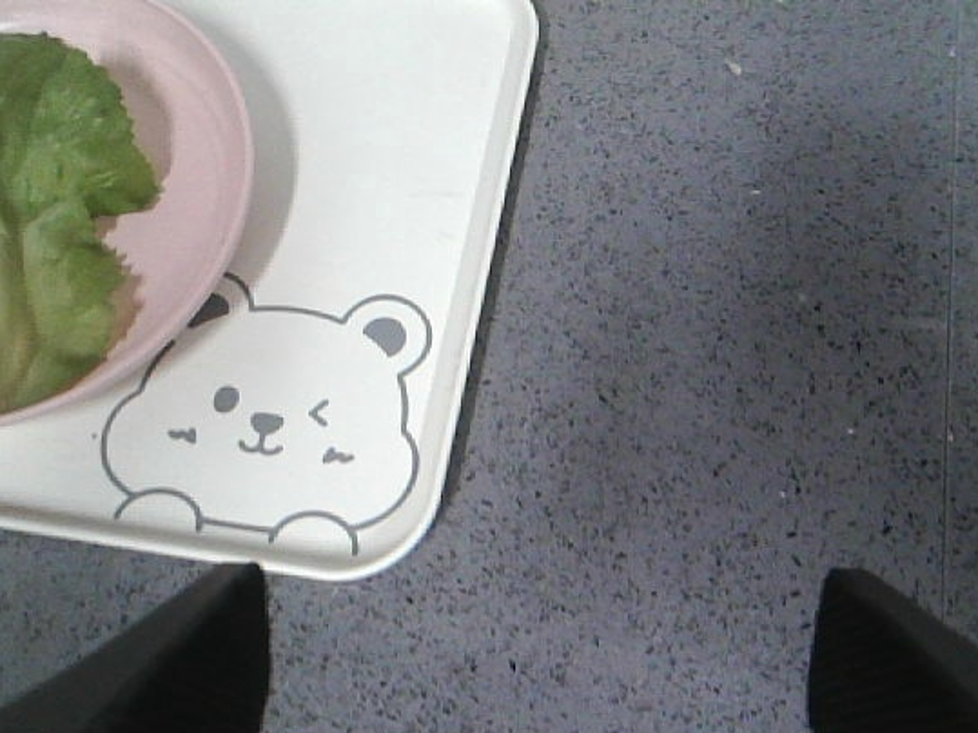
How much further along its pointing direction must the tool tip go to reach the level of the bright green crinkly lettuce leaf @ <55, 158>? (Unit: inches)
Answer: approximately 10.0 in
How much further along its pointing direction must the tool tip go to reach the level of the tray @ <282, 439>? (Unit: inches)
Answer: approximately 7.9 in
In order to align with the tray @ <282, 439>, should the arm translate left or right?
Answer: left
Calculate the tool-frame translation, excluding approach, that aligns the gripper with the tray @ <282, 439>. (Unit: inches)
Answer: left: 3.7 in and down: 2.2 in
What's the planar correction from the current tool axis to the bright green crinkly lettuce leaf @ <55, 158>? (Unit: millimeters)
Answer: left: 184 mm and up: 37 mm
